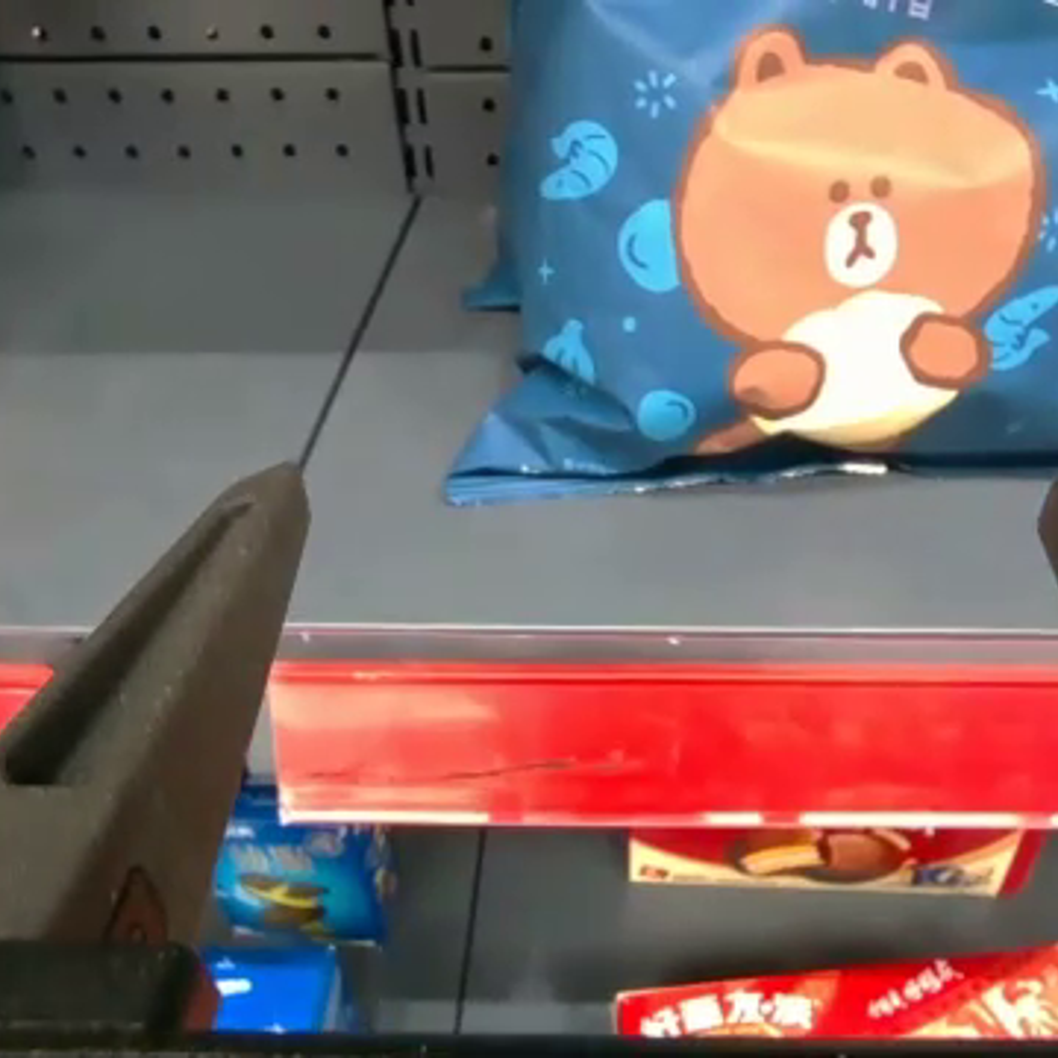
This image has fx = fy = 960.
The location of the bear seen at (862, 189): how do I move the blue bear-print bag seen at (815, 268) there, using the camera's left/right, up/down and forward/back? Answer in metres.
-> right 0.011m; up 0.020m; back 0.008m
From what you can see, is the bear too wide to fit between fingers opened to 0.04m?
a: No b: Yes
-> b
